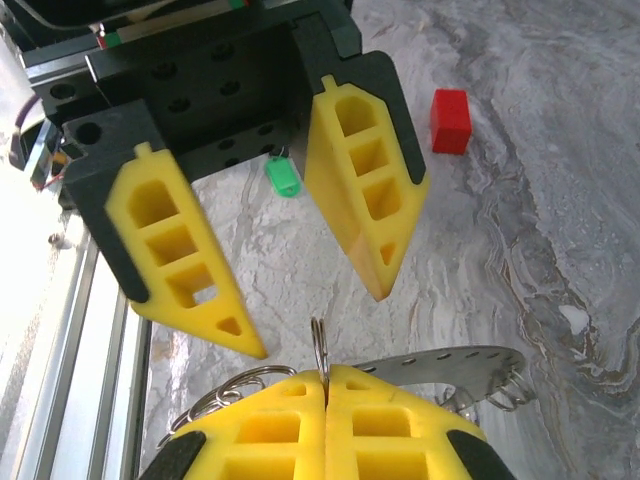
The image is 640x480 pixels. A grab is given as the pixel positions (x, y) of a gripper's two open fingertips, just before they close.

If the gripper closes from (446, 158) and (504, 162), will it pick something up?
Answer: No

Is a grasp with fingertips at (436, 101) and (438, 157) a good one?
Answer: Yes

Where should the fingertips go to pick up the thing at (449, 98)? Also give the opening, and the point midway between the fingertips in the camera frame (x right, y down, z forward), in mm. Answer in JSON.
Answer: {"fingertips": [[419, 126], [473, 130]], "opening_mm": 52, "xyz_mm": [120, -108, 375]}

